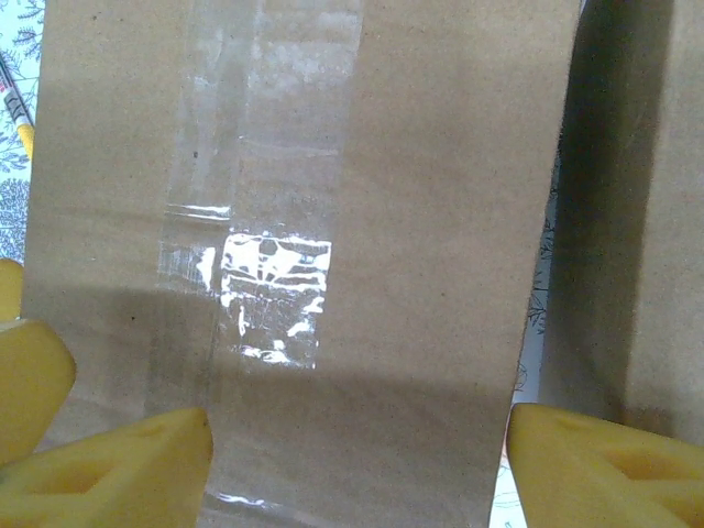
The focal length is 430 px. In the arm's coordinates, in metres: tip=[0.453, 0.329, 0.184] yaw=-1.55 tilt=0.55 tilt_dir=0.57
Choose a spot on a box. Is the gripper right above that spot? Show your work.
Box: at (240, 151)
Going straight down, the gripper lands at: (360, 427)
Gap right in the image ≈ -0.027 m
Gap up in the image ≈ 0.062 m
Image right, in the arm's axes = (cos(yaw), sin(yaw)) = (cos(-1.55), sin(-1.55)) = (0.021, -1.000)
Image up, in the arm's axes = (-sin(yaw), cos(yaw)) = (1.000, 0.021)
Move = gap right * image right + gap up * image up = -0.027 * (0.021, -1.000) + 0.062 * (1.000, 0.021) = (0.061, 0.028) m
New position = tip + move = (0.453, 0.329) + (0.061, 0.028) = (0.514, 0.357) m
Length of the move = sqrt(0.061^2 + 0.028^2) = 0.067 m
Lined up (within 0.02 m)? 0.067 >= 0.02, so no
